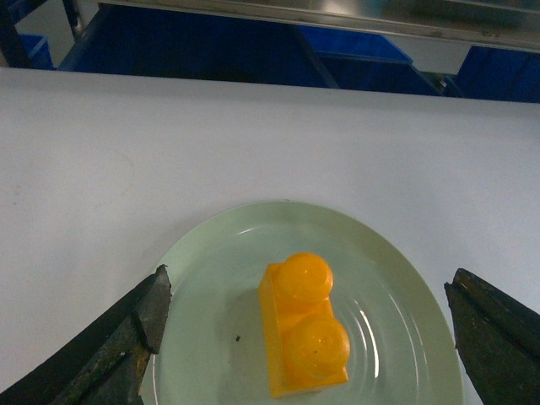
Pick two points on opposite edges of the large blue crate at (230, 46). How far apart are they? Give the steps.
Real size ≈ 34.5 cm
Edges: (83, 37), (313, 52)
Apparent size = √((313 − 83)² + (52 − 37)²) = 230 px
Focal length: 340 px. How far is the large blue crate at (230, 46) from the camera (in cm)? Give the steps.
Distance from the camera = focal length × real size / apparent size = 340 × 34.5 / 230 = 51.0 cm
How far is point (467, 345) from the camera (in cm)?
9.0
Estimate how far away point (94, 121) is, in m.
0.281
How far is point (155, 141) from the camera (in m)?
0.278
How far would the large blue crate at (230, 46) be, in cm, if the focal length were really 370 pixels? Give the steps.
Distance from the camera = focal length × real size / apparent size = 370 × 34.5 / 230 = 55.5 cm
